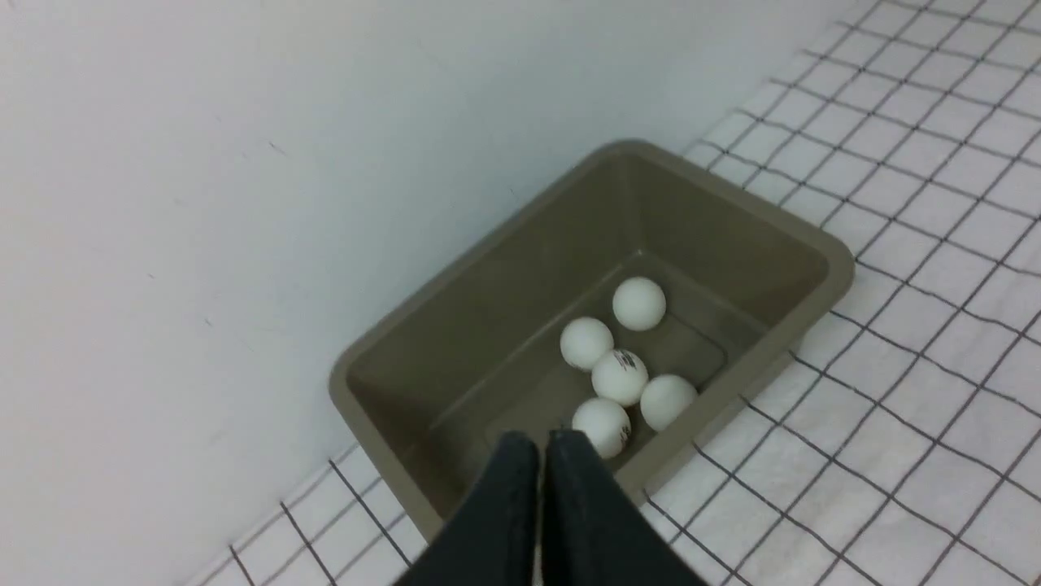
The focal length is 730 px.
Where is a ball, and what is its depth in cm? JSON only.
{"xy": [620, 371], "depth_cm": 50.4}
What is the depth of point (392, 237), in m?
0.528
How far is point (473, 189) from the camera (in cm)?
55.1
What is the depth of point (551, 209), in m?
0.555
